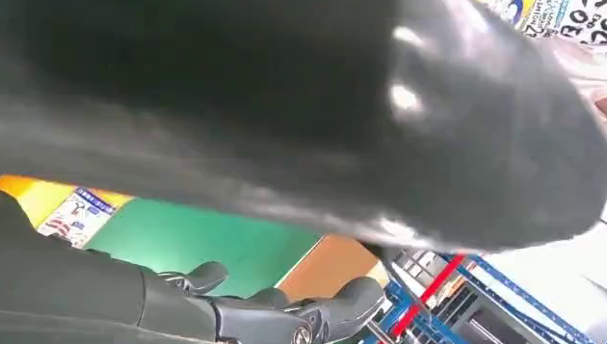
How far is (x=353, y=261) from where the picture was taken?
0.865m

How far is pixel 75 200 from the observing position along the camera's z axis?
282mm

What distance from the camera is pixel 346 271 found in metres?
0.859

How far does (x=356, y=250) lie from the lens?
87.2 centimetres
